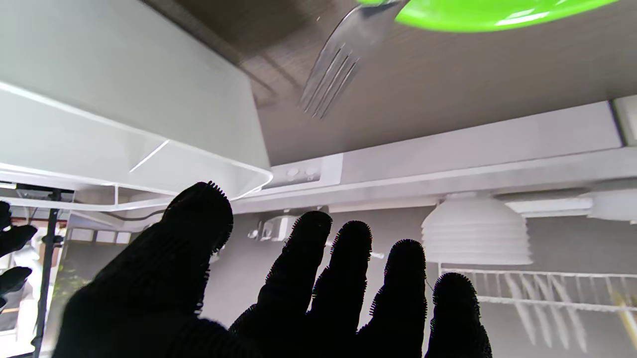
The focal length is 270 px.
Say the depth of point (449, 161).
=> 35.4 centimeters.
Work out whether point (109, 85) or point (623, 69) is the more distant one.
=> Point (623, 69).
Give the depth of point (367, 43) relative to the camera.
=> 12.5 centimeters.
